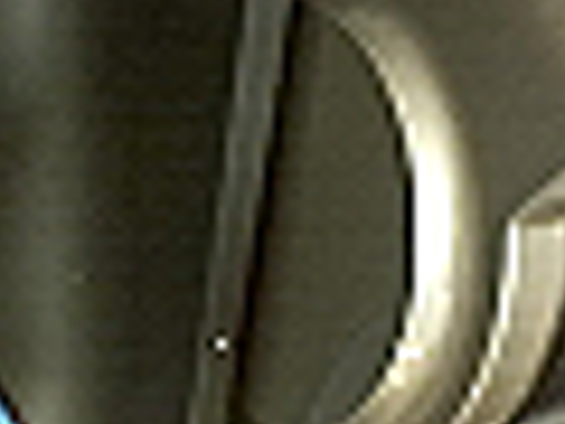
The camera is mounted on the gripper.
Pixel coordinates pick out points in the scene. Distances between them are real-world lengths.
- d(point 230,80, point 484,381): 8.2 cm.
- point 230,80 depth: 18.5 cm.
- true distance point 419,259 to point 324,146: 3.5 cm.
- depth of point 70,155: 20.5 cm.
